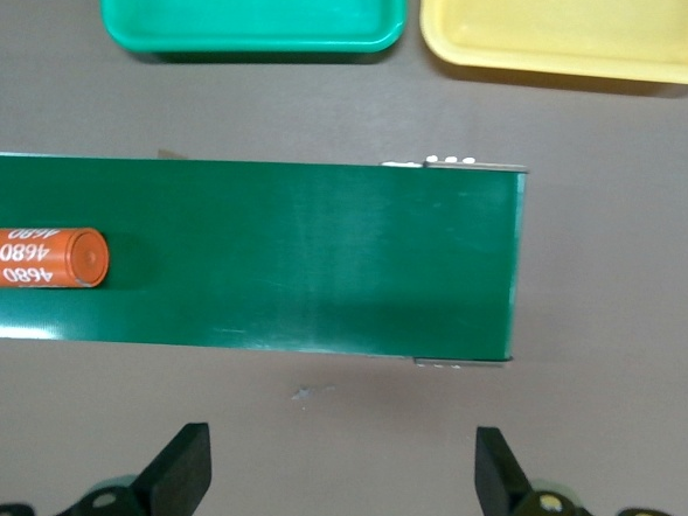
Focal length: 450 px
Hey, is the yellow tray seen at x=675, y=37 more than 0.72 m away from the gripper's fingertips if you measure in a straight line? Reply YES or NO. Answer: NO
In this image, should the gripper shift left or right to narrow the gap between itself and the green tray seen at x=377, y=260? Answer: right
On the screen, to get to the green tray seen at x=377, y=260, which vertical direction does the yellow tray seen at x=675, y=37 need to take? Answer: down
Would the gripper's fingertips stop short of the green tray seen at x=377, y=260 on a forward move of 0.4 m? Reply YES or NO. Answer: NO
